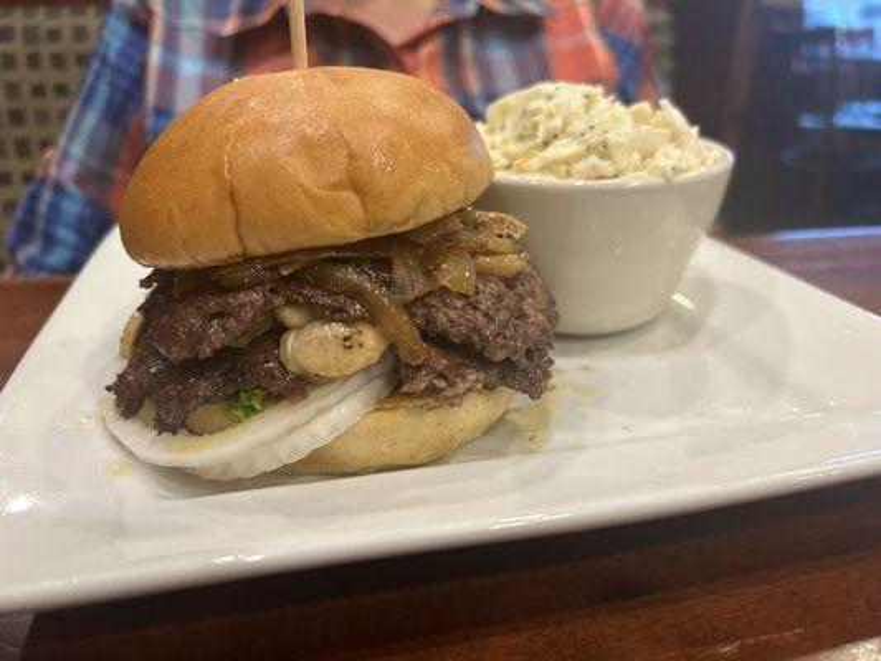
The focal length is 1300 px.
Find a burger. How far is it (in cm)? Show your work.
Position in the image: (321, 283)
Opposite edges: (109, 385), (509, 217)
Apparent size = sqrt((509 - 109)^2 + (385 - 217)^2) = 434 px
True size ≈ 12.1 cm
Depth = focal length * true size / apparent size = 1300 * 12.1 / 434 = 36.2 cm
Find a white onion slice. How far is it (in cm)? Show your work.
Position in the image: (261, 430)
Opposite edges: (139, 456), (390, 390)
Apparent size = sqrt((390 - 139)^2 + (456 - 390)^2) = 260 px
True size ≈ 7.2 cm
Depth = focal length * true size / apparent size = 1300 * 7.2 / 260 = 36.0 cm
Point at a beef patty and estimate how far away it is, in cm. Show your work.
Position in the image: (228, 318)
Opposite edges: (133, 354), (552, 328)
Apparent size = sqrt((552 - 133)^2 + (354 - 328)^2) = 420 px
True size ≈ 11.9 cm
Depth = focal length * true size / apparent size = 1300 * 11.9 / 420 = 36.8 cm
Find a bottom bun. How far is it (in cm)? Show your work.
Position in the image: (405, 433)
Opposite edges: (278, 471), (509, 400)
Apparent size = sqrt((509 - 278)^2 + (471 - 400)^2) = 242 px
True size ≈ 6.8 cm
Depth = focal length * true size / apparent size = 1300 * 6.8 / 242 = 36.5 cm
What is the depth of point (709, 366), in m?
0.437
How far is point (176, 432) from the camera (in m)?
0.365
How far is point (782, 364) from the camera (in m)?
0.424
